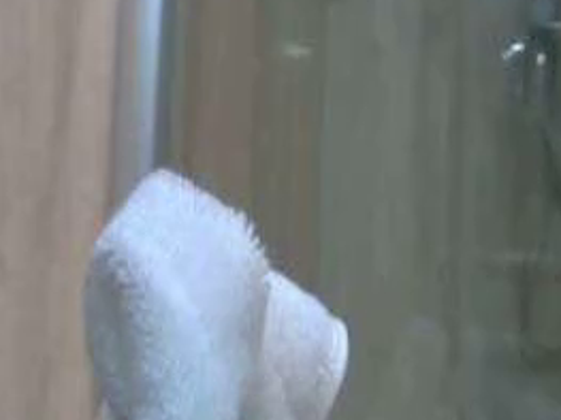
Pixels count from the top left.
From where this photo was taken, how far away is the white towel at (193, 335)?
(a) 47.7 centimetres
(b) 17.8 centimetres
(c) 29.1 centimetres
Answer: b
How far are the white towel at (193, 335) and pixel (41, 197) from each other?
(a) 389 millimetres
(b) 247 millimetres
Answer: a
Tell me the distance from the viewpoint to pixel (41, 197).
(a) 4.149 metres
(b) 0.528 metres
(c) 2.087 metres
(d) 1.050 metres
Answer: b
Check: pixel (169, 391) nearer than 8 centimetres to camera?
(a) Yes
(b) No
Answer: b
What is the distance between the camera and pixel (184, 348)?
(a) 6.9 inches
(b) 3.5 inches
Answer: a
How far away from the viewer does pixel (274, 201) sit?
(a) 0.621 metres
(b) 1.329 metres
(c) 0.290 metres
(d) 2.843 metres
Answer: a
